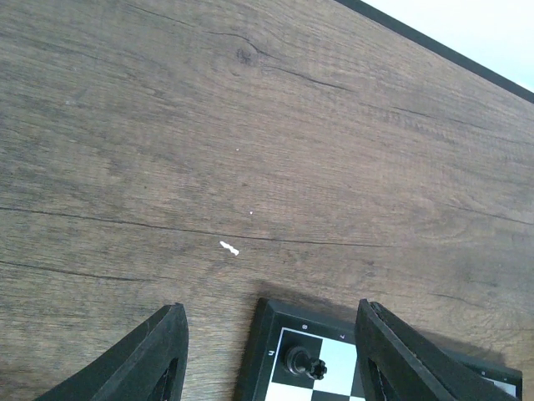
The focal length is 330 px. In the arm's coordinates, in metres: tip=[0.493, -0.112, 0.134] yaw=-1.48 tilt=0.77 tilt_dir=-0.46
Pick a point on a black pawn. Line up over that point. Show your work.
Black pawn: at (299, 362)
Going straight down, the gripper lands at: (184, 296)
Error right in the image ≈ 0.067 m
Error up in the image ≈ -0.041 m
Image right, in the arm's axes = (cos(yaw), sin(yaw)) = (cos(-1.48), sin(-1.48)) = (0.091, -0.996)
Image up, in the arm's axes = (-sin(yaw), cos(yaw)) = (0.996, 0.091)
Move = error right * image right + error up * image up = 0.067 * (0.091, -0.996) + (-0.041) * (0.996, 0.091) = (-0.035, -0.070) m
Goal = tip + move = (0.493, -0.112) + (-0.035, -0.070) = (0.458, -0.182) m
Distance to move = sqrt((-0.035)^2 + (-0.070)^2) = 0.078 m
Lined up already (within 0.02 m)? 0.078 >= 0.02, so no
